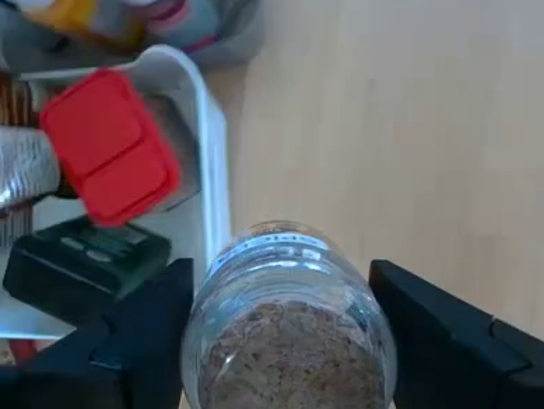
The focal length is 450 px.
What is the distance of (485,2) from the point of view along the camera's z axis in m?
0.257

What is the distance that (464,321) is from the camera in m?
0.076

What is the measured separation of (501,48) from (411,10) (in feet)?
0.175

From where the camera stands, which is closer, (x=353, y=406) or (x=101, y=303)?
(x=353, y=406)

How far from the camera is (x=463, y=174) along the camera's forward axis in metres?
0.268

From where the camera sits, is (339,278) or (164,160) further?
(164,160)

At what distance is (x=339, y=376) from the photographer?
0.077 metres

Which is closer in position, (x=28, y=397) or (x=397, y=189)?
(x=28, y=397)

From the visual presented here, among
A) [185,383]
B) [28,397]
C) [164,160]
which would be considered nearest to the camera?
[28,397]

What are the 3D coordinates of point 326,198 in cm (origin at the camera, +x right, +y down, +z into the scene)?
(3.2, -0.4, 27.7)

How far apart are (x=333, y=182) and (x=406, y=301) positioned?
19.5 cm

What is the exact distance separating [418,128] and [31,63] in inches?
9.65

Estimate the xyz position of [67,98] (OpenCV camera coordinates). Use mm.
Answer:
(-93, -48, 199)

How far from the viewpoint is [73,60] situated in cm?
27.7

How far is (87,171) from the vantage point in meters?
0.201

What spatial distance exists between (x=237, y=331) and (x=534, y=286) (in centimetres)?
25.2

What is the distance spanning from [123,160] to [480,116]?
0.197 m

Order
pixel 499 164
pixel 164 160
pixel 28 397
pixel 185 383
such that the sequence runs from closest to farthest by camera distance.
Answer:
1. pixel 28 397
2. pixel 185 383
3. pixel 164 160
4. pixel 499 164

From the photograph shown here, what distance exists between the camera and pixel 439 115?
26.6cm

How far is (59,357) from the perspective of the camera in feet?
0.193

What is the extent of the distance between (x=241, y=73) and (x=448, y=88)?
120 mm

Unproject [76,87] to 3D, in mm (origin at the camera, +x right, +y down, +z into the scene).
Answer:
(-89, -53, 199)

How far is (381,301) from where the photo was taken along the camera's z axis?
0.092 m
